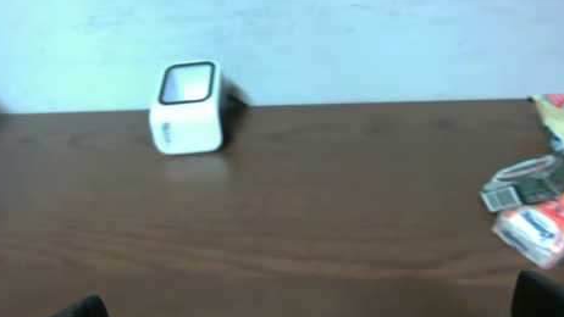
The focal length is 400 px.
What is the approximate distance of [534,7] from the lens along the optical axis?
488 millimetres

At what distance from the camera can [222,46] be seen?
60.4 cm

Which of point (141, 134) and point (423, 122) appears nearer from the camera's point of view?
point (423, 122)

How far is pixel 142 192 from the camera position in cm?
46.9

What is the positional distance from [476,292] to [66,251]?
374 millimetres

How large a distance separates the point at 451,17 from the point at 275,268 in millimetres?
401

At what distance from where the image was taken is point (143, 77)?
66.1cm

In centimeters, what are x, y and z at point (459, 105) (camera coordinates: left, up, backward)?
(-25.6, 7.6, -56.3)

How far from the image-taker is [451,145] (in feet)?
1.553

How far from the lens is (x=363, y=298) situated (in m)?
0.302

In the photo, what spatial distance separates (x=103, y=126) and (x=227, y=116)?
20.3 cm

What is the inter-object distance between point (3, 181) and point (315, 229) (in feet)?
1.396

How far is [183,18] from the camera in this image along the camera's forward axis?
0.594 meters

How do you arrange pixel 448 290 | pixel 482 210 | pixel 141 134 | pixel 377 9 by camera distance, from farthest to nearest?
1. pixel 141 134
2. pixel 377 9
3. pixel 482 210
4. pixel 448 290

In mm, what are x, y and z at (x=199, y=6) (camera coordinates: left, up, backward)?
(117, 216, -579)

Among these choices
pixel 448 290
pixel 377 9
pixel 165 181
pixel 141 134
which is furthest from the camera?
pixel 141 134

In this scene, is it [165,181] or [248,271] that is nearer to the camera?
[248,271]

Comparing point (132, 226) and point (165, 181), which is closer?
point (132, 226)

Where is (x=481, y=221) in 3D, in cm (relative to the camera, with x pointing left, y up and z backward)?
(-18.6, -5.9, -35.7)

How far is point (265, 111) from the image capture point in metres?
0.621

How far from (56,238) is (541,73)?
24.76 inches

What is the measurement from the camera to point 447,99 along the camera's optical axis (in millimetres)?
575

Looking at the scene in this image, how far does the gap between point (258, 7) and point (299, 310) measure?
1.382 feet
